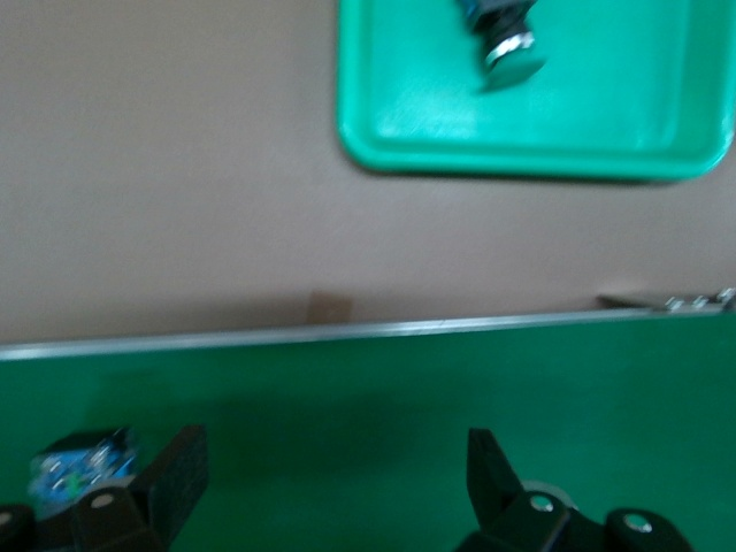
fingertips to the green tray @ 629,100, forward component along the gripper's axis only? About 154 millimetres, forward only.
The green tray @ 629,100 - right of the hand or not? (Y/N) Y
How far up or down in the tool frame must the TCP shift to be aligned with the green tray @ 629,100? Go 163 millimetres up.
